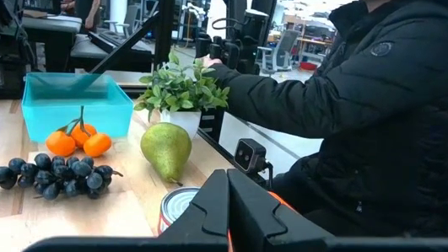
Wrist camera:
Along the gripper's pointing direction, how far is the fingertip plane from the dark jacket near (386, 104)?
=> 32.0 cm
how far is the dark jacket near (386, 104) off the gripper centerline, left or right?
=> Right 27.8 cm
